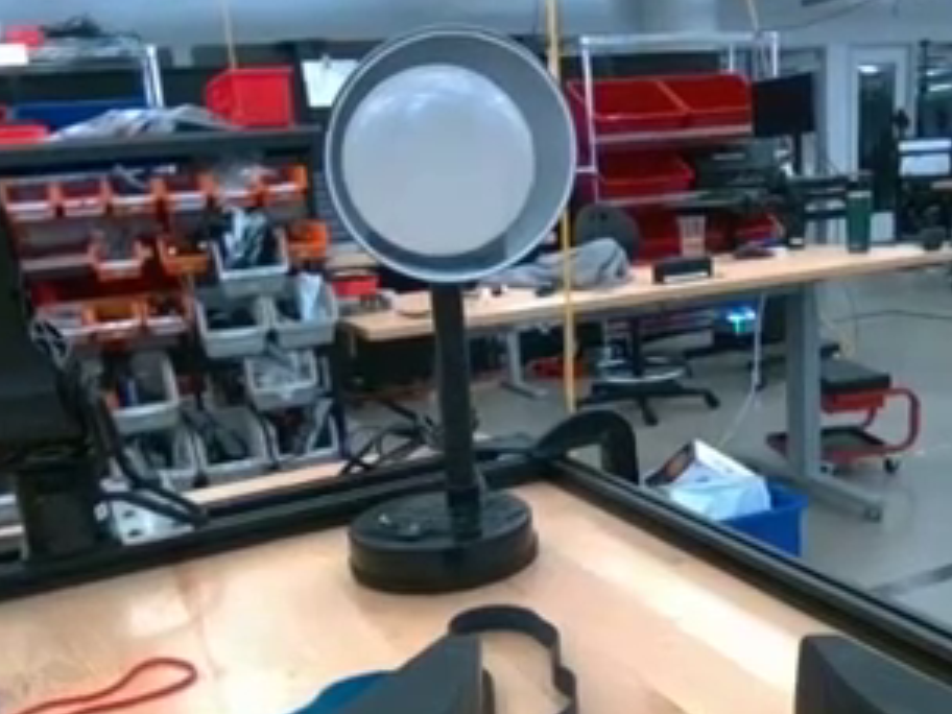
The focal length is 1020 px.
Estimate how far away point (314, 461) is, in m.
2.335
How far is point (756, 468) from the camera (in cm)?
311.7
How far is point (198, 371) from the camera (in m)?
2.282
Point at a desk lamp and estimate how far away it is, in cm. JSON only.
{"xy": [452, 129], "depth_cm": 49.1}
